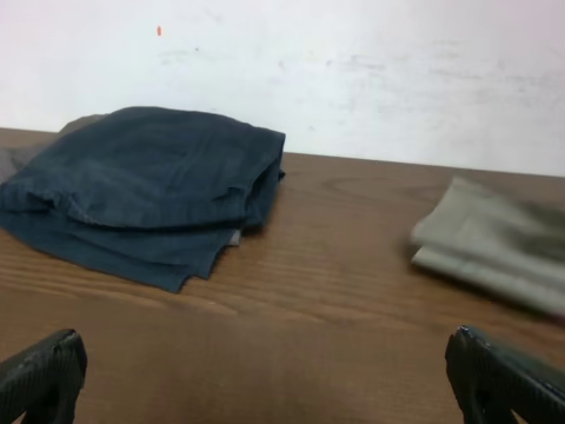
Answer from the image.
Query: Give me the depth of the surface at x=420, y=136. Give it in inches.
Result: 23.5
Query: Please identify which of the surface at x=27, y=68 and the surface at x=87, y=325 is nearest the camera.
Result: surface at x=87, y=325
Query: Straight-line distance, the surface at x=201, y=106 to the surface at x=87, y=325 in inches?
Result: 15.3
Query: What is the distance between the camera and the surface at x=201, y=106 in inches?
Result: 23.2
